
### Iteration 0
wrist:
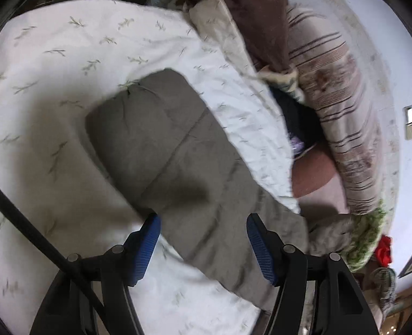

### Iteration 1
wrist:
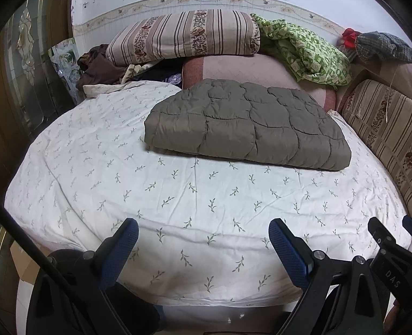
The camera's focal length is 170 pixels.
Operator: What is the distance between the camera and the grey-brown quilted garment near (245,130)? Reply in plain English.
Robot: Approximately 12.3 in.
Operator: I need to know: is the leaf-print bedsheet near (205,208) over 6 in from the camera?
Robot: yes
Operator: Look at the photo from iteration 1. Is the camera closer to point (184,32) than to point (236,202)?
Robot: no
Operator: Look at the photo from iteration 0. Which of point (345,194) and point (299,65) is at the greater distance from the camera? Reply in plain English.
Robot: It would be point (345,194).
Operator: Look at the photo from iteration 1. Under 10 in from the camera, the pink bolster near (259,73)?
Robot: no
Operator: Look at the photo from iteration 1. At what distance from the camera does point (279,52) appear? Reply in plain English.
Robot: Around 25.0 in.
